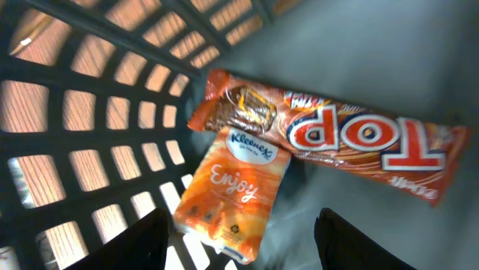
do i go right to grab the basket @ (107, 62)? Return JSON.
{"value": false}
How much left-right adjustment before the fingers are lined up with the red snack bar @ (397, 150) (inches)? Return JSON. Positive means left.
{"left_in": -3.8}
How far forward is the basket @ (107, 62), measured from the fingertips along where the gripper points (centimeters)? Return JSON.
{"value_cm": 6.1}
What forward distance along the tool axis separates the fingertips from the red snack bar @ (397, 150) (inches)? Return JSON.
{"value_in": 2.3}
